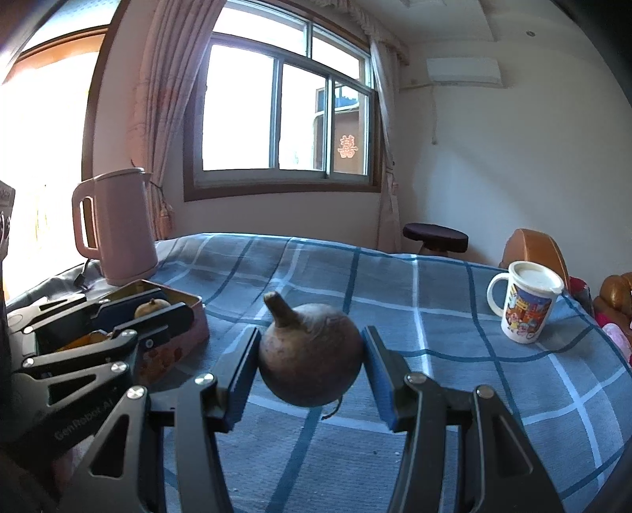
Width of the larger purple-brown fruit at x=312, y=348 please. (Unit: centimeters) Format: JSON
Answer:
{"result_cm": 4.4}
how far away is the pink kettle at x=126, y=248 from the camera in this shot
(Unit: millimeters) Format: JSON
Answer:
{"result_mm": 373}
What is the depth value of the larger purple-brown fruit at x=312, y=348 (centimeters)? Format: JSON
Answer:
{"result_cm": 8.9}
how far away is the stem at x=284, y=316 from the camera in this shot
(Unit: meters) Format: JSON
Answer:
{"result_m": 0.096}
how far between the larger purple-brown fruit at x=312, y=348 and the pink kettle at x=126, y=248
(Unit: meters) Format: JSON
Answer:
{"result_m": 0.463}
